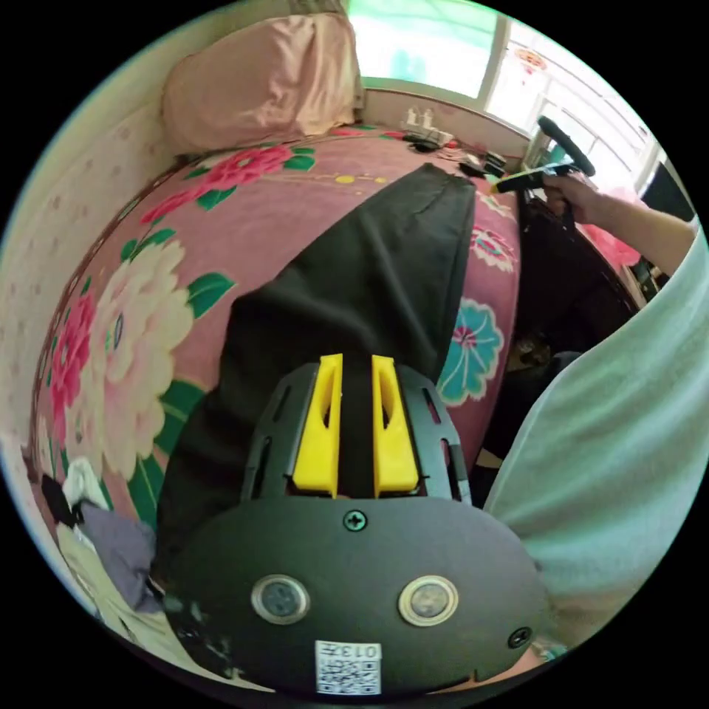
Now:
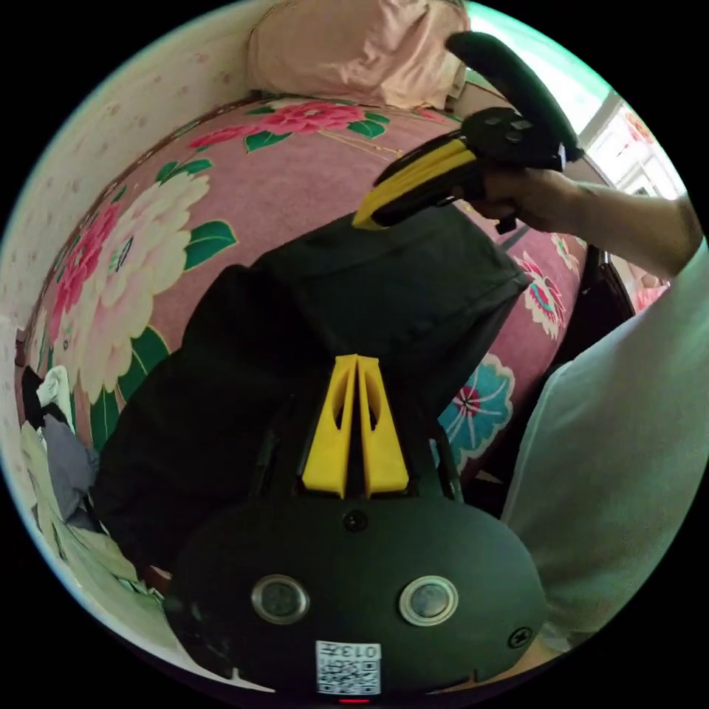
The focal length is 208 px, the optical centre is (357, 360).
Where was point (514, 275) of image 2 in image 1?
[460, 237]
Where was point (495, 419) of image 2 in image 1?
[493, 344]
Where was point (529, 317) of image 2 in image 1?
[484, 263]
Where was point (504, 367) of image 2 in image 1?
[481, 305]
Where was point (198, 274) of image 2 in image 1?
[210, 318]
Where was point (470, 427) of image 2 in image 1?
[476, 355]
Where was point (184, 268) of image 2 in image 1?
[194, 318]
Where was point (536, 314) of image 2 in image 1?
[489, 260]
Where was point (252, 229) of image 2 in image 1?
[246, 269]
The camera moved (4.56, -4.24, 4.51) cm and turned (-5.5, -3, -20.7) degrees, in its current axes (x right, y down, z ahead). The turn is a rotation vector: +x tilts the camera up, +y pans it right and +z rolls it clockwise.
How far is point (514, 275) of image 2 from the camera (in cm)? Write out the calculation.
Match in image 1: (460, 237)
Lens distortion: too large to triangulate
Depth ≈ 21.9 cm
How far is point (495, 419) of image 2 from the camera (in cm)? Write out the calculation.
Match in image 1: (493, 344)
Lens distortion: too large to triangulate
Depth ≈ 20.2 cm
